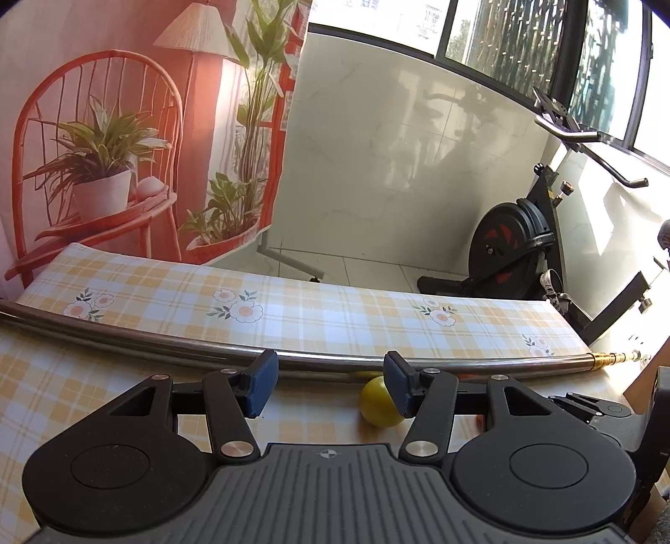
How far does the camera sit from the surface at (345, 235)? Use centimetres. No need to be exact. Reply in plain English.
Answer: The depth is 144cm.
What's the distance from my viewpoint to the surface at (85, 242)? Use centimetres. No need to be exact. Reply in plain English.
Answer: 48cm from the camera.
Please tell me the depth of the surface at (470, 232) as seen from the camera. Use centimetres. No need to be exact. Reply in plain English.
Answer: The camera is 150cm from the surface at (470, 232).
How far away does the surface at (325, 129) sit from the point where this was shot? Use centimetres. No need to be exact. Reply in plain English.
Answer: Looks like 116cm.
